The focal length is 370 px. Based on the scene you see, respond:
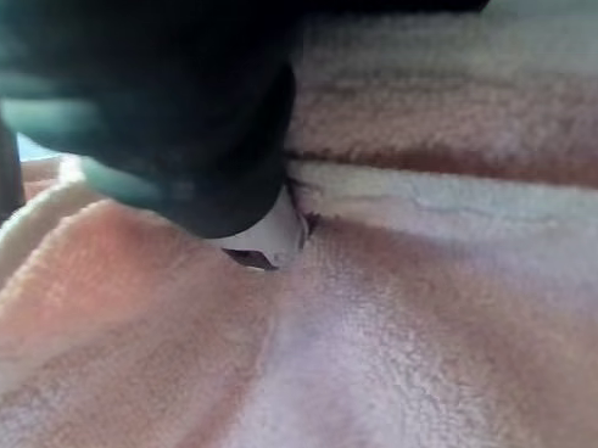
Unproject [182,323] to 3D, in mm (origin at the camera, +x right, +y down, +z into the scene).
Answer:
(-40, 34, 126)

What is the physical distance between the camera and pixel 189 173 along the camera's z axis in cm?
6.9

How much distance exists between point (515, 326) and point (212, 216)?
0.351ft

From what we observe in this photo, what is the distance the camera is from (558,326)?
0.123 metres

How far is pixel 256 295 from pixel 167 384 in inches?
1.61

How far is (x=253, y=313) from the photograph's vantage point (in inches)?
5.20

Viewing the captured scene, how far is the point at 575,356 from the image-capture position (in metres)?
0.121

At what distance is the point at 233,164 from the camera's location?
7.5cm

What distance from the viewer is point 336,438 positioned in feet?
0.388

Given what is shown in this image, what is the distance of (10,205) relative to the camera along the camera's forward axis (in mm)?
120

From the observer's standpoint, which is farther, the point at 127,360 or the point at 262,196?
the point at 127,360

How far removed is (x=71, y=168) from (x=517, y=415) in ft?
0.519

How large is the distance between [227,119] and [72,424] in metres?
0.114

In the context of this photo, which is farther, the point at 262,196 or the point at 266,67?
the point at 262,196

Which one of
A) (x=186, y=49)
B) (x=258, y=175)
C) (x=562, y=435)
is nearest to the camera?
(x=186, y=49)

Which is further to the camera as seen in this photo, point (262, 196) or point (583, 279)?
point (583, 279)

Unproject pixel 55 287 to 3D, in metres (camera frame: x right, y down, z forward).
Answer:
(-0.076, 0.020, 0.114)

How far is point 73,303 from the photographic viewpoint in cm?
11.6

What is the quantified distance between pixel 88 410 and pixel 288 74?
0.390 ft

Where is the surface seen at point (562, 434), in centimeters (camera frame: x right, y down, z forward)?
(7.9, 6.3, 11.3)

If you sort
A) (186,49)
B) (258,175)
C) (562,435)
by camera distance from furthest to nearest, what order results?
1. (562,435)
2. (258,175)
3. (186,49)

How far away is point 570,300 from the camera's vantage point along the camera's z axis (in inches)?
4.88

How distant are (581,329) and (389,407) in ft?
0.223
